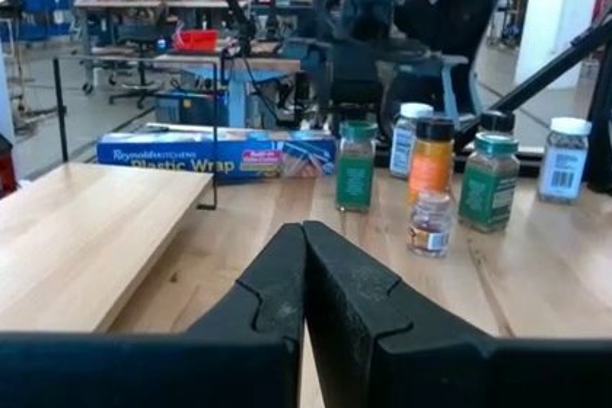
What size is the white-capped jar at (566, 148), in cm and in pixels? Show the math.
True span ≈ 11.0 cm
Endpoints: (555, 201), (573, 119)
Span in pixels = √((573 - 555)² + (201 - 119)²) = 84 px
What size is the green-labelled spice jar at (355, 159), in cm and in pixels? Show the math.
True span ≈ 11.1 cm
Endpoints: (354, 211), (357, 122)
Span in pixels = √((357 - 354)² + (211 - 122)²) = 89 px
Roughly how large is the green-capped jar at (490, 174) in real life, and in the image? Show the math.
True span ≈ 11.4 cm
Endpoints: (479, 231), (499, 132)
Span in pixels = √((499 - 479)² + (231 - 132)²) = 101 px
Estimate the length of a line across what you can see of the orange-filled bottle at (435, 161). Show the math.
True span ≈ 4.8 cm
Endpoints: (412, 159), (452, 163)
Span in pixels = √((452 - 412)² + (163 - 159)²) = 40 px
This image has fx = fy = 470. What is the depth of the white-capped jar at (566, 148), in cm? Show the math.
Distance = focal length · true span / span in pixels = 470 · 11.0 / 84 = 61.5 cm
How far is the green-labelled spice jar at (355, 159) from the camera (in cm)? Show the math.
Distance = focal length · true span / span in pixels = 470 · 11.1 / 89 = 58.6 cm
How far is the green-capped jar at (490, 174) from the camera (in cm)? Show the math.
Distance = focal length · true span / span in pixels = 470 · 11.4 / 101 = 53.0 cm
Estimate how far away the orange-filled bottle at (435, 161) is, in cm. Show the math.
Distance = focal length · true span / span in pixels = 470 · 4.8 / 40 = 56.4 cm
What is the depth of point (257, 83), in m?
2.338
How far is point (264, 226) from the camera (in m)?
0.543
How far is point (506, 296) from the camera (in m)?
0.417
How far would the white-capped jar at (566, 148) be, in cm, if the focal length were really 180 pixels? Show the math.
Distance = focal length · true span / span in pixels = 180 · 11.0 / 84 = 23.6 cm
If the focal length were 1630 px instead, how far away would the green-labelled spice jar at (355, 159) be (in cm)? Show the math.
Distance = focal length · true span / span in pixels = 1630 · 11.1 / 89 = 203.3 cm
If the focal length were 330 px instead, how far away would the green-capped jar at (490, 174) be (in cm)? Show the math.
Distance = focal length · true span / span in pixels = 330 · 11.4 / 101 = 37.2 cm
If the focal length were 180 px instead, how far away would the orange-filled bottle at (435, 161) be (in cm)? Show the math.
Distance = focal length · true span / span in pixels = 180 · 4.8 / 40 = 21.6 cm
